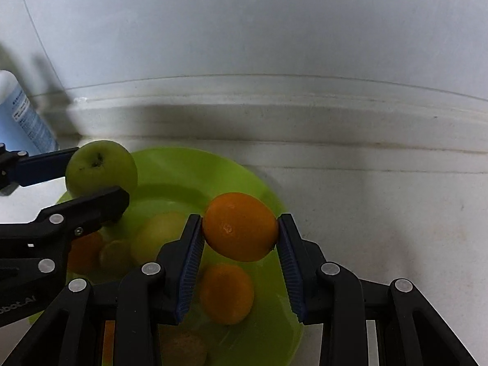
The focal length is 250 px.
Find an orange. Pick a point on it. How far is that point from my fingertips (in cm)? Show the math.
Where the fingertips would meet: at (241, 222), depth ≈ 12.9 cm
Orange: at (239, 226), depth ≈ 10.4 cm
Forward = object depth − fingertip depth = 10.4 − 12.9 = -2.5 cm
Right of the fingertips ≈ -0.1 cm
Down from the fingertips ≈ -0.5 cm
Distance = √(forward² + right² + down²) = √((-2.5)² + (-0.1)² + (-0.5)²) = 2.6 cm
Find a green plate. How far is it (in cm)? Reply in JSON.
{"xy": [251, 353], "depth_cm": 11.1}
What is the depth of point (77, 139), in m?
0.27
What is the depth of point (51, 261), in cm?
6.7
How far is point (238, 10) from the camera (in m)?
0.16
